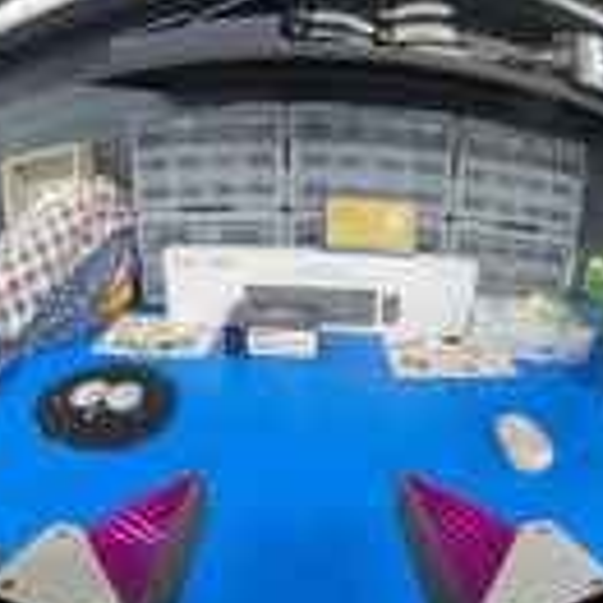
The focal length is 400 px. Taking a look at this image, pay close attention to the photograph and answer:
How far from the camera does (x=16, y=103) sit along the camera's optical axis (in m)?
0.782

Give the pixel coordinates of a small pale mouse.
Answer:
(527,439)

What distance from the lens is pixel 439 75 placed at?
21.95 inches

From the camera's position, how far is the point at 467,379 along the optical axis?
563 mm

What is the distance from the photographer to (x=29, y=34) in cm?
63.0

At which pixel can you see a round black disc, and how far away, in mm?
(103, 402), 484 mm

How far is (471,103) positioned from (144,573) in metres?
0.915

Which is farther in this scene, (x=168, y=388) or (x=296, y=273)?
(x=296, y=273)

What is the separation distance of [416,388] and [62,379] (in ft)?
1.725

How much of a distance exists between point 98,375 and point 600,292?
742mm

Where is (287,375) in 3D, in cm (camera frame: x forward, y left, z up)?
(57.4, 2.0, -10.5)

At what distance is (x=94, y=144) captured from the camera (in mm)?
822

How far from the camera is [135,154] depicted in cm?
66.9

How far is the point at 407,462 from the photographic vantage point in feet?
1.329

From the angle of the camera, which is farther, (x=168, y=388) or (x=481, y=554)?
(x=168, y=388)

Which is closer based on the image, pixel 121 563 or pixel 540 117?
pixel 121 563

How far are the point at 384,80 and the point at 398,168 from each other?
22.2cm

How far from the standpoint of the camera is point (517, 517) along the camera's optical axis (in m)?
0.315

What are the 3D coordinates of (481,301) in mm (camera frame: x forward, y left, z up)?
(667, -319, 3)
